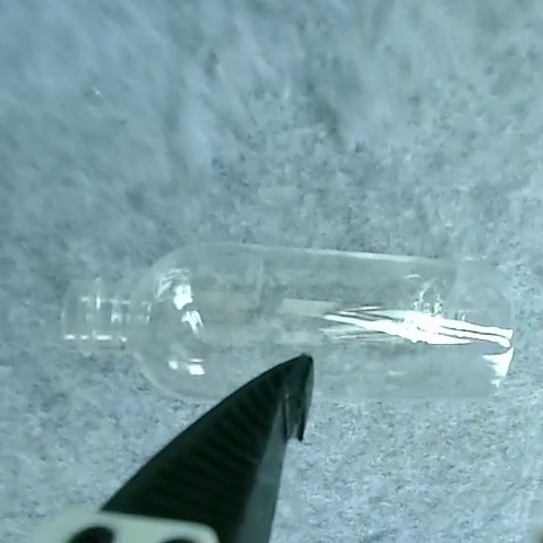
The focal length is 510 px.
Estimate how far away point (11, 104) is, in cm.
11.2
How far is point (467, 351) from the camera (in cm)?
18.2
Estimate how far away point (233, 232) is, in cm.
13.9
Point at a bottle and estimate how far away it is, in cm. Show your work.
Position in the image: (393, 327)
Opposite edges: (62, 322), (510, 322)
Size in pixels = 510 − 62 = 448 px
Actual size ≈ 14.1 cm
Distance from the camera = focal length × actual size / size in pixels = 510 × 14.1 / 448 = 16.1 cm
